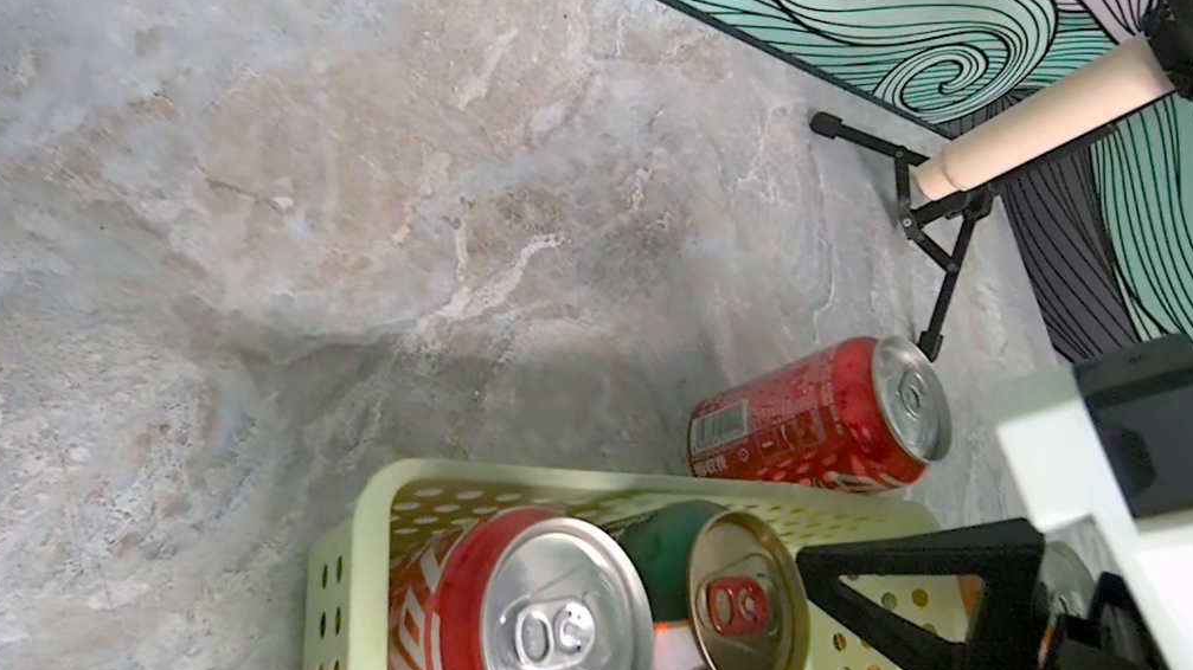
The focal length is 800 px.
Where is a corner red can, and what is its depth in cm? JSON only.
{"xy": [841, 422], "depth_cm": 34.1}
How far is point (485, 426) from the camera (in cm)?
35.5
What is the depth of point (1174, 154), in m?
0.732
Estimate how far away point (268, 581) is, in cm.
28.0
